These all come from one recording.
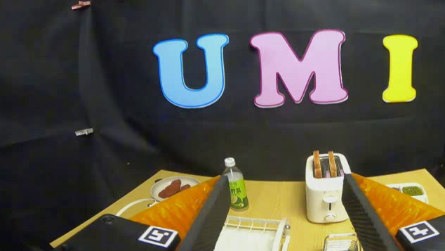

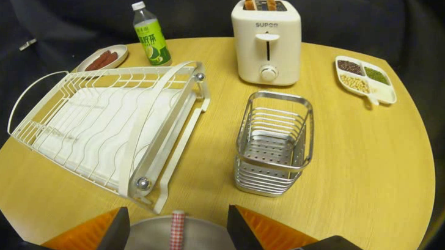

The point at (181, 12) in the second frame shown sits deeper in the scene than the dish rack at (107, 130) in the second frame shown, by 237 millimetres.
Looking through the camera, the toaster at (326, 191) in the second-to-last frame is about 496 millimetres away.
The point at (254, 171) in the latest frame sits 211 millimetres from the camera.
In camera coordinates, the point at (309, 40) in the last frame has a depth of 603 millimetres.
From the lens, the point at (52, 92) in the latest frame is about 367 millimetres away.
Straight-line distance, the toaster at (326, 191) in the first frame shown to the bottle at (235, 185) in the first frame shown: 257 millimetres.
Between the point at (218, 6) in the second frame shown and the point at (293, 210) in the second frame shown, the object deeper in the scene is the point at (218, 6) in the second frame shown.
